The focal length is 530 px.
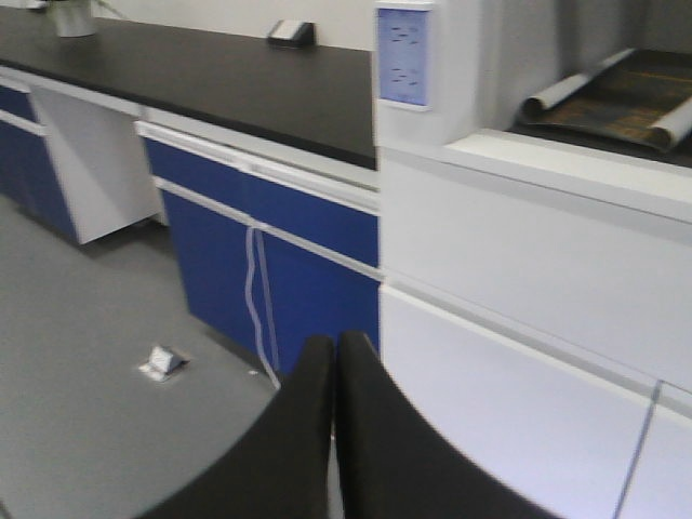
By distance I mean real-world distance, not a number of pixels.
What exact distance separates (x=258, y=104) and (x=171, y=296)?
0.886 m

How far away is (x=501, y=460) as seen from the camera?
0.771 meters

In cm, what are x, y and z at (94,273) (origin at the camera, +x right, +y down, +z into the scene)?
(-81.9, 12.9, 184.6)

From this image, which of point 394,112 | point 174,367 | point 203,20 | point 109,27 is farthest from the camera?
point 109,27

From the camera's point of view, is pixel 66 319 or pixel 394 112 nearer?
pixel 394 112

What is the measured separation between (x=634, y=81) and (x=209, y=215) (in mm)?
870

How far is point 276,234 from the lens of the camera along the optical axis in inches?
42.52

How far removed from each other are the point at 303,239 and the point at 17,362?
99.1 cm

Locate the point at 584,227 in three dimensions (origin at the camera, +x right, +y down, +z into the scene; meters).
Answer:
(0.260, -0.008, 0.554)

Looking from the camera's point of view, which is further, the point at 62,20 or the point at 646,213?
the point at 62,20

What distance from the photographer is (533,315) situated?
640 mm

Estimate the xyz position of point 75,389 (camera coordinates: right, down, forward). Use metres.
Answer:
(-0.665, 0.399, 1.387)

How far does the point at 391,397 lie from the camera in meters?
0.088

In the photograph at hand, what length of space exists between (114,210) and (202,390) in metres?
0.842

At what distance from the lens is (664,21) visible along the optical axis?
1.105 meters

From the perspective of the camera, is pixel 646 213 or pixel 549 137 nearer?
pixel 646 213

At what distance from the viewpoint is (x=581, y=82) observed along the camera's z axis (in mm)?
778

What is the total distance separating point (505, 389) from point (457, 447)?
16.3 centimetres

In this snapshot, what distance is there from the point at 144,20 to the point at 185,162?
2.870ft

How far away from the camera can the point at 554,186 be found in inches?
21.58

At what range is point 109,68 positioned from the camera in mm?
1351

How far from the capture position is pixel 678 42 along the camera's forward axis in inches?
43.53

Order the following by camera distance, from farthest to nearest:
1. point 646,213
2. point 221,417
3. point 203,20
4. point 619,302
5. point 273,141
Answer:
point 203,20, point 221,417, point 273,141, point 619,302, point 646,213
